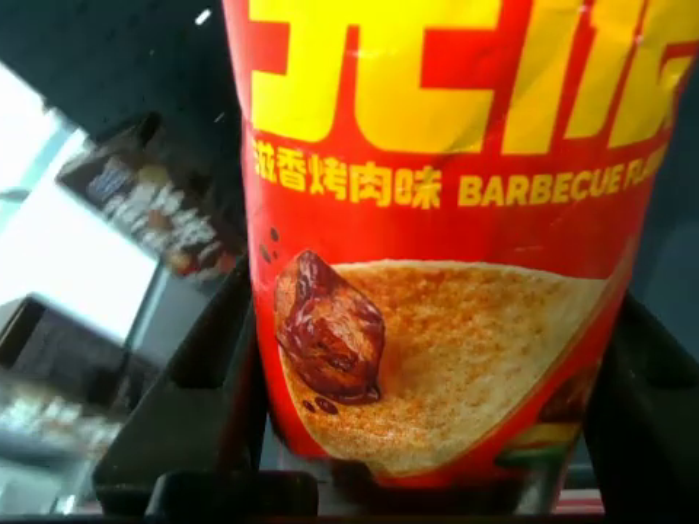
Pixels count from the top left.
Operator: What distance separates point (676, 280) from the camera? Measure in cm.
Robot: 23.0 cm
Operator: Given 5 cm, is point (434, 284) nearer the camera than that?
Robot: nope
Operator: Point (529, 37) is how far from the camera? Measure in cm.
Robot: 5.1 cm
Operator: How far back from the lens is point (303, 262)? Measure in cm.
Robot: 6.9 cm
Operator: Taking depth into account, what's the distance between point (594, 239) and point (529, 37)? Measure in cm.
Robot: 2.9 cm
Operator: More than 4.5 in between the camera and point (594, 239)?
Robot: nope
